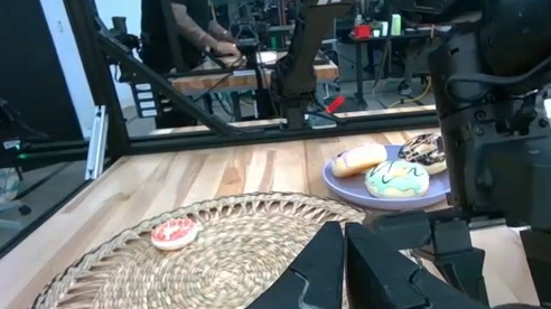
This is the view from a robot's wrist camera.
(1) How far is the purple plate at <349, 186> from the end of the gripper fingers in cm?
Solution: 40.5 cm
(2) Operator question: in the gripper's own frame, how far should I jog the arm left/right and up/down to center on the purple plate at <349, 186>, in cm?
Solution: 3.7 cm to the right, then 13.0 cm down
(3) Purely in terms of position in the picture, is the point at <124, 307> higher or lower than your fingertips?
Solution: lower
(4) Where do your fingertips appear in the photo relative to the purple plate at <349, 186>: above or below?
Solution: below
